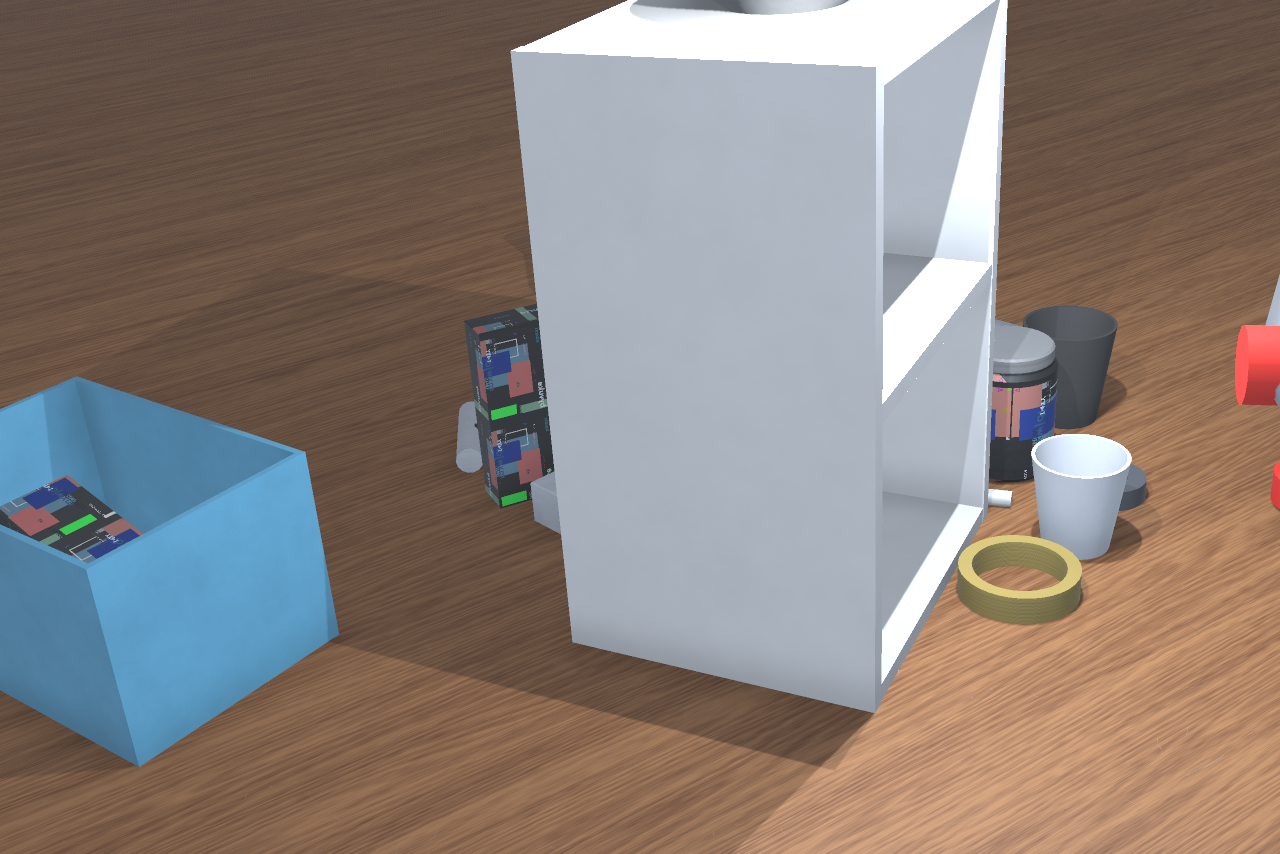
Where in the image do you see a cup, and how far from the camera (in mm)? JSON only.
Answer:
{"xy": [1078, 499], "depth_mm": 1240}

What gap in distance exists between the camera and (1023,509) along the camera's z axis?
53.38 inches

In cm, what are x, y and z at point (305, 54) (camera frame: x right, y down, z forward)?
(-74.2, -82.7, 335.0)

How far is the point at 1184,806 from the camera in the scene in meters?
0.996

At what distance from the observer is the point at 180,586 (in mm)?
1103

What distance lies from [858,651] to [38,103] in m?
2.573

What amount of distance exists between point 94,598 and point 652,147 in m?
0.493

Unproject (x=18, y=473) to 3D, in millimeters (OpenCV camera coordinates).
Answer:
(-539, 40, 1309)

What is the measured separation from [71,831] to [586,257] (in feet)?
1.758

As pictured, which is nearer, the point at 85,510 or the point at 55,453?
the point at 85,510

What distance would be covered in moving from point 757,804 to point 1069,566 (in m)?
0.362

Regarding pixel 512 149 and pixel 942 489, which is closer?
pixel 942 489

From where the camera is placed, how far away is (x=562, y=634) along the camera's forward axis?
1227 millimetres

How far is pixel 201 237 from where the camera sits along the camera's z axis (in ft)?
7.298

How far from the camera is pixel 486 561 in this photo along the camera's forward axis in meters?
1.338

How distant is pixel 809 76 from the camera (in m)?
0.919

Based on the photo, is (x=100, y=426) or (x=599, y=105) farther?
(x=100, y=426)

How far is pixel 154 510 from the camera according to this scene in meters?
1.341
